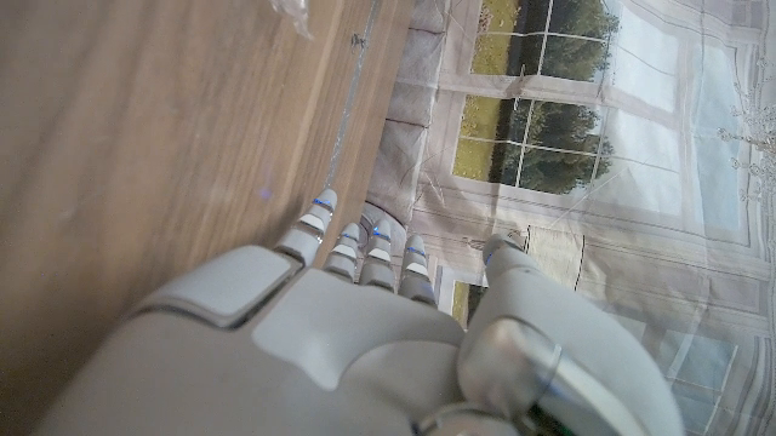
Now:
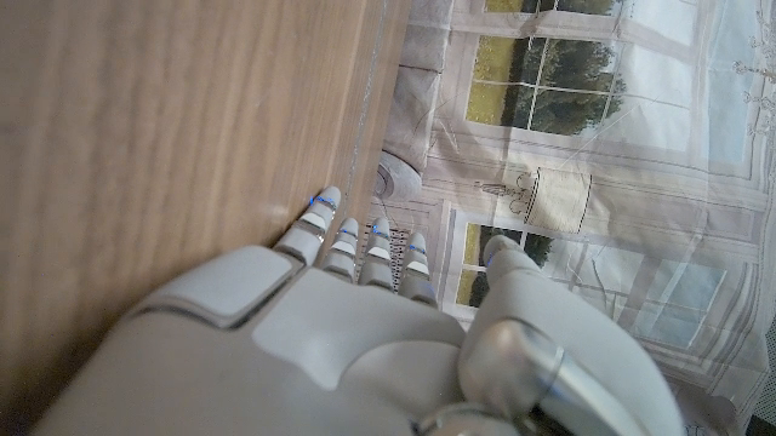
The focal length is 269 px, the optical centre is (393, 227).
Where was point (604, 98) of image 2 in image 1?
[592, 159]
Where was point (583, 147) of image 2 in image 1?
[574, 206]
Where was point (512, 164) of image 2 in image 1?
[500, 221]
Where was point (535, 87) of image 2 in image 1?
[522, 146]
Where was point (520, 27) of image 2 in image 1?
[506, 88]
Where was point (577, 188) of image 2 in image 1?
[570, 248]
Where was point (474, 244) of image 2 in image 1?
[462, 304]
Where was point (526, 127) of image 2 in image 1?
[515, 184]
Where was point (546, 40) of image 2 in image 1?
[531, 102]
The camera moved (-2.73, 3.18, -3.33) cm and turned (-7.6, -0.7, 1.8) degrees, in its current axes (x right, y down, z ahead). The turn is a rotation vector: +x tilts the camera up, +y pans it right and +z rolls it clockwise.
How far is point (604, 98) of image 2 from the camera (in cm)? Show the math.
Same point in image 1: (592, 159)
Lens distortion: small, but non-square pixels can throw off triangulation
Depth by eye ≈ 50.4 cm
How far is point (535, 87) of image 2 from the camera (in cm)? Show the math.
Same point in image 1: (522, 146)
Lens distortion: small, but non-square pixels can throw off triangulation
Depth by eye ≈ 52.1 cm
